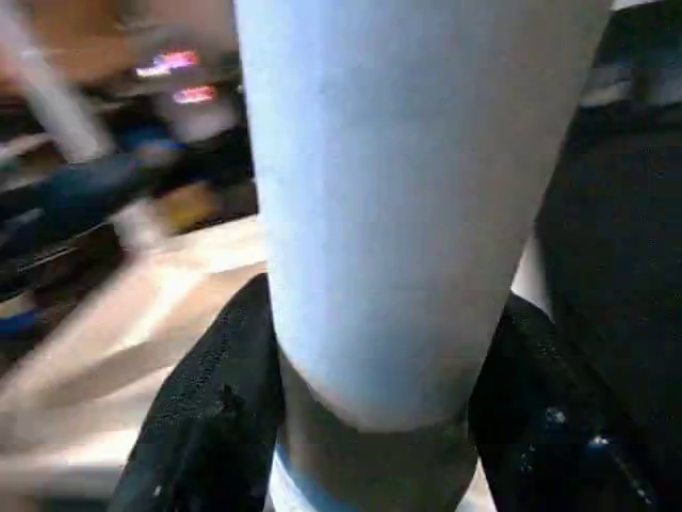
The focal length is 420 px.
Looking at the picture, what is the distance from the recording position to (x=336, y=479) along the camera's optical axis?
8.1 centimetres

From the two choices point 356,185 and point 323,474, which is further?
point 323,474

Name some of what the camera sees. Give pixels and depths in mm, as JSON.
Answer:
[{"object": "tube", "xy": [405, 192], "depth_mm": 50}]

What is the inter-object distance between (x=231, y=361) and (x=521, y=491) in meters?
0.05

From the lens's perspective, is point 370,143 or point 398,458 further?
point 398,458

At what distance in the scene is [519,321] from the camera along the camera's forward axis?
78 millimetres

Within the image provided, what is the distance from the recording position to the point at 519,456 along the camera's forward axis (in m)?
0.07

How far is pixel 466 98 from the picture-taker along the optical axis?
0.04 meters

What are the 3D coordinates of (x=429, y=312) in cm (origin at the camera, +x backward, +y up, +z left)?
(-6.0, -0.7, -1.2)

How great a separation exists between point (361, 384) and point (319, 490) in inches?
1.25

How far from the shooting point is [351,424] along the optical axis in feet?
0.24

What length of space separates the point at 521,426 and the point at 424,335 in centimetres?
2.5

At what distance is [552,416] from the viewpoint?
6.4cm

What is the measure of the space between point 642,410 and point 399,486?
0.16 m

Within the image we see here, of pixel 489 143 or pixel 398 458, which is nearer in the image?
pixel 489 143

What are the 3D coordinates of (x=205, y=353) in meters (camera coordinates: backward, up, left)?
(-0.072, -0.016, 0.023)

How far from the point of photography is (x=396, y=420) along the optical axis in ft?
0.24

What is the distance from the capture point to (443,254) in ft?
0.18
